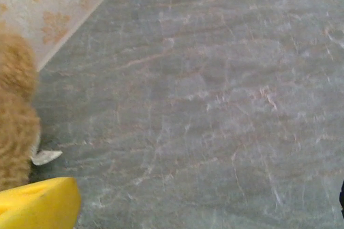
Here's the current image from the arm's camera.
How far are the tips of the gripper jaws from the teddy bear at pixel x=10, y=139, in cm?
13.3
